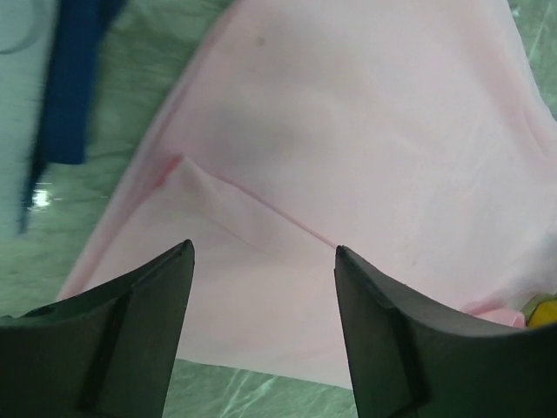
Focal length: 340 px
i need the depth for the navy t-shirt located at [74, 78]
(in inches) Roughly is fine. ~5 in.
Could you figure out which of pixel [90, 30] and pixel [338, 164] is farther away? Pixel [338, 164].
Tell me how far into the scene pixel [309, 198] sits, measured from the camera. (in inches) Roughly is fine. ~9 in.
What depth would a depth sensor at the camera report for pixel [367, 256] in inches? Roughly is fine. ~12 in.
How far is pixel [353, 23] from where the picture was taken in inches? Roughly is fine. ~8 in.
